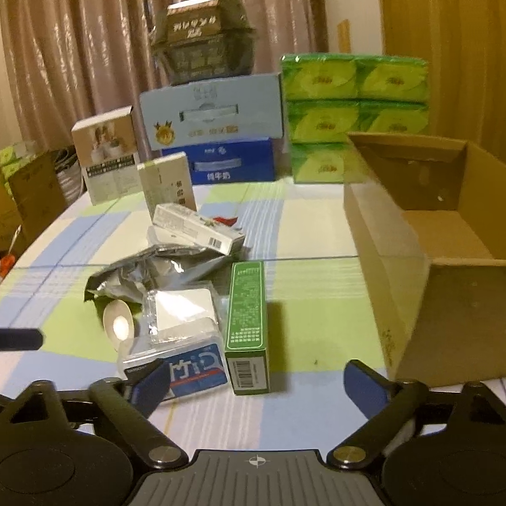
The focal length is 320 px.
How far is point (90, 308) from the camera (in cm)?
36.8
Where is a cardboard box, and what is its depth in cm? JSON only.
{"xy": [468, 300], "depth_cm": 17.0}
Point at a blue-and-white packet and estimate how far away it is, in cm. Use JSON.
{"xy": [190, 370], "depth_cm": 24.1}
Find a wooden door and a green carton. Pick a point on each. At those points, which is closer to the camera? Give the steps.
Wooden door: at (456, 60), depth: about 52.3 cm
Green carton: at (247, 330), depth: about 23.9 cm
Compare the depths: 23.9 < 52.3
Answer: green carton
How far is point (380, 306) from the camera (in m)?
0.282
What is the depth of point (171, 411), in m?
0.249
